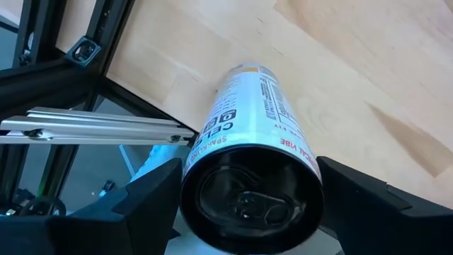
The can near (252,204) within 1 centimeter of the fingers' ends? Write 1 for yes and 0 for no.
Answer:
0
